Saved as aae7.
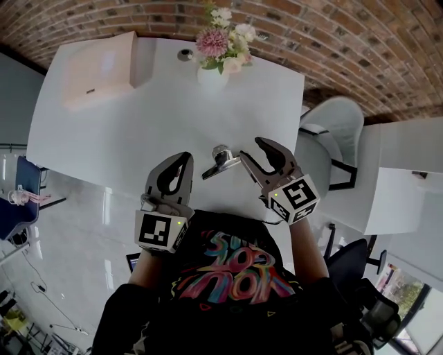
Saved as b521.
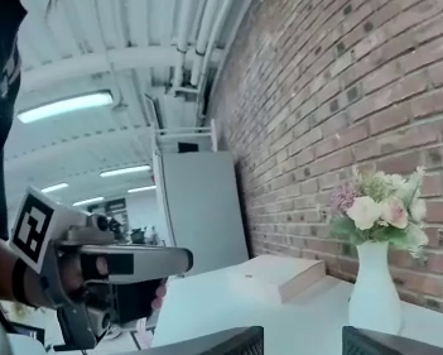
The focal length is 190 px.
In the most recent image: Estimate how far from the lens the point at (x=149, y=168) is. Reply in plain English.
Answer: Roughly 4.648 metres.
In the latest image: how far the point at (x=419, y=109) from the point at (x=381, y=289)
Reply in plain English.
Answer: Looks like 0.402 metres.
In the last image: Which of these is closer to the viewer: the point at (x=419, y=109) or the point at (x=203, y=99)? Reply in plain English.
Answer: Looks like the point at (x=419, y=109).
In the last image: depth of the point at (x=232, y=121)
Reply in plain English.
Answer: I'd estimate 1.734 metres.
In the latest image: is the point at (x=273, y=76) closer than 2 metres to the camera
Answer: yes
